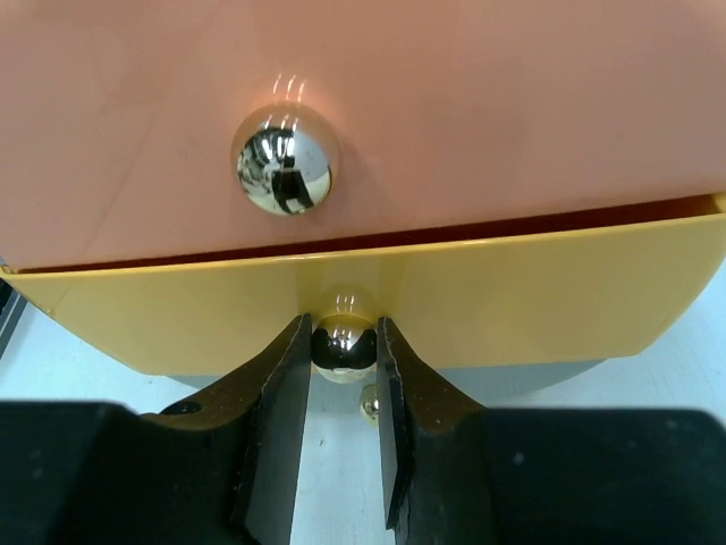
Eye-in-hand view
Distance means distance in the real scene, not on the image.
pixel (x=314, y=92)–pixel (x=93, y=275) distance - 3.6 inches
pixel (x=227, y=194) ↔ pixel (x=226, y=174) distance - 0.2 inches
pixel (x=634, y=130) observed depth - 3.6 inches
